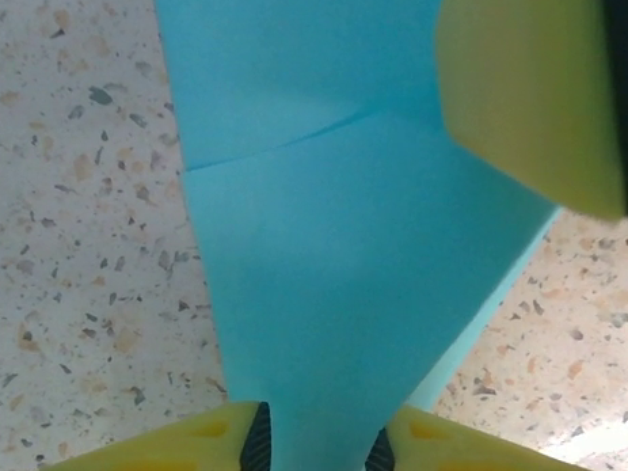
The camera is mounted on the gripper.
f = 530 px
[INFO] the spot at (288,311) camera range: 10.2 centimeters.
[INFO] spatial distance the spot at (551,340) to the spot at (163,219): 8.0 centimeters.
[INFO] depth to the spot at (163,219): 10.6 centimeters.
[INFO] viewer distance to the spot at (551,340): 10.3 centimeters.
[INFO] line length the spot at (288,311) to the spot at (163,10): 6.6 centimeters.
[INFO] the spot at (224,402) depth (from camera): 10.5 centimeters.
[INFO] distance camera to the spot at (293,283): 10.2 centimeters.
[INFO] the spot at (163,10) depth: 10.7 centimeters.
